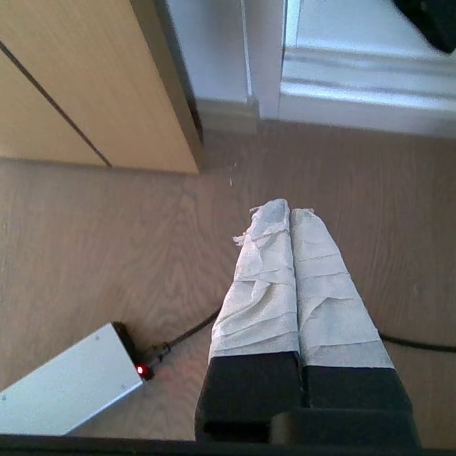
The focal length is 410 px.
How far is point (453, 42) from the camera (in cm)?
59.7
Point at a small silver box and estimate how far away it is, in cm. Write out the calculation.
Location: (86, 377)
Opposite edges: (44, 364), (82, 423)
Size in pixels = √((82 - 44)² + (423 - 364)²) = 70 px
Actual size ≈ 9.6 cm
Distance from the camera = focal length × actual size / size in pixels = 410 × 9.6 / 70 = 56.2 cm
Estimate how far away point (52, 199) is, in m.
0.676
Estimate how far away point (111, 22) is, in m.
0.349
